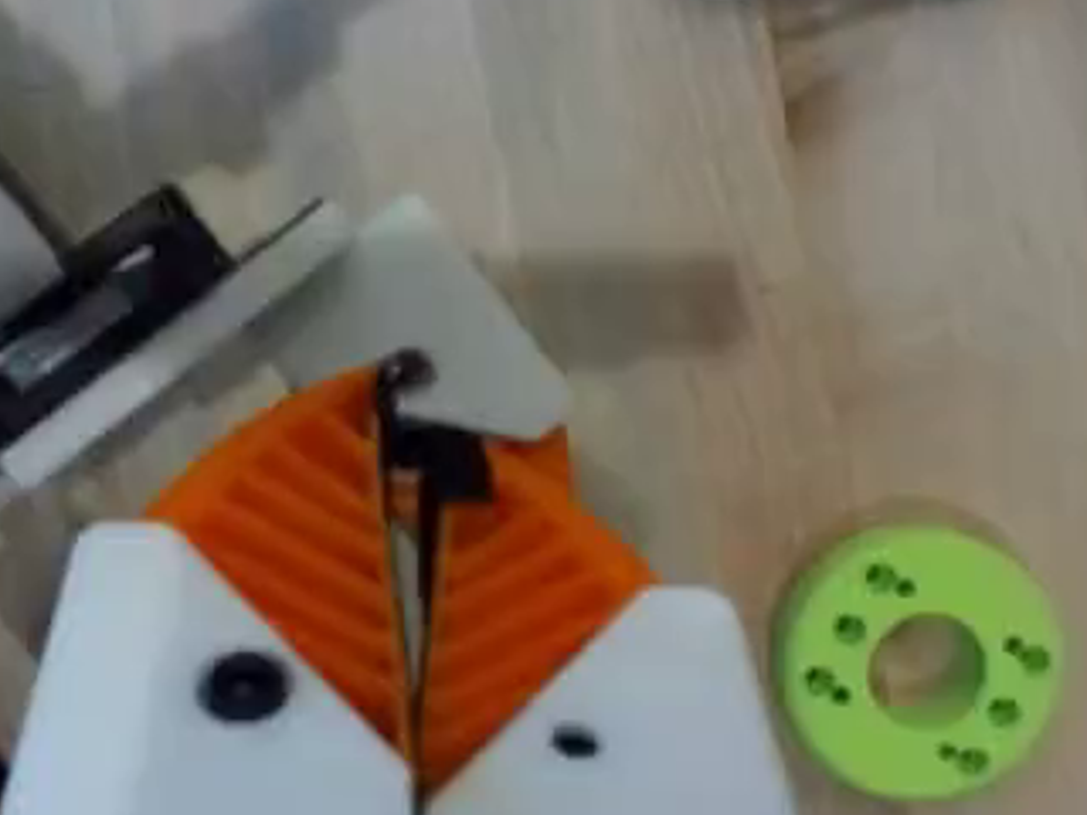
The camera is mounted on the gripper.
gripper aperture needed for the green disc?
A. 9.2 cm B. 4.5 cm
A
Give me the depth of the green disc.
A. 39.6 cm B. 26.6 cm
A
